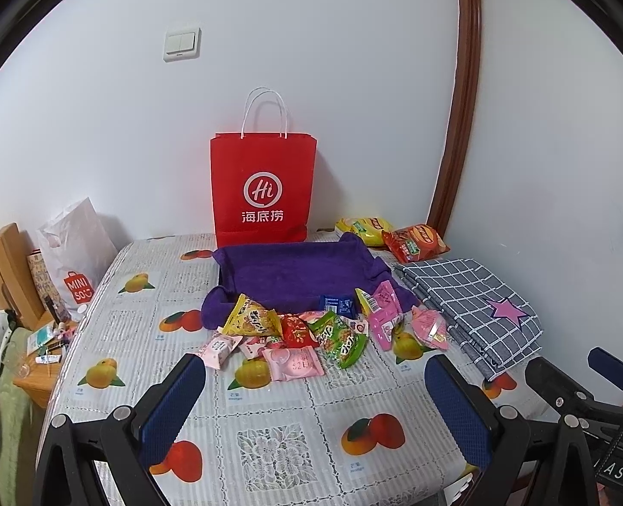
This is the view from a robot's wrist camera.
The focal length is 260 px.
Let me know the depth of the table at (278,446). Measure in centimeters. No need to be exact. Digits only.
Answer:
23
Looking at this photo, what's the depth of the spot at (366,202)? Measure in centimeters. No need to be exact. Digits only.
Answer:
79
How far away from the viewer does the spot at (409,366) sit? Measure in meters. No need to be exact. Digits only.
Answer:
0.35
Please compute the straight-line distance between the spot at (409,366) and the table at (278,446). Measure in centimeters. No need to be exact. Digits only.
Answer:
23
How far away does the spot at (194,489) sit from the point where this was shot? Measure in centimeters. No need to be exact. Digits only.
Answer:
17
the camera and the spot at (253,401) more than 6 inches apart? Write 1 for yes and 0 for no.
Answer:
1
